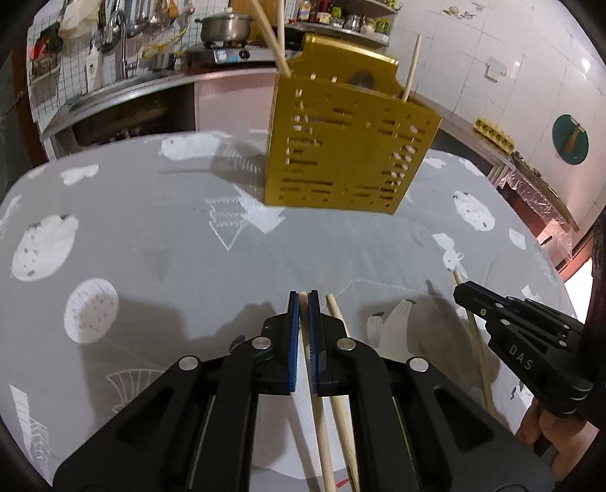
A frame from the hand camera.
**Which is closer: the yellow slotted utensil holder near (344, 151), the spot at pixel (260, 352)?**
The spot at pixel (260, 352).

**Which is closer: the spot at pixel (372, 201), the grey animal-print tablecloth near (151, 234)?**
The grey animal-print tablecloth near (151, 234).

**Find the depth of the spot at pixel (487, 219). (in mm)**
307 mm.

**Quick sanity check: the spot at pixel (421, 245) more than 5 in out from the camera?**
Yes.

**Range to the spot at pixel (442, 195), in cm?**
31.2 cm.

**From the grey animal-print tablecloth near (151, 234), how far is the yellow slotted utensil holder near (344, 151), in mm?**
186 mm.

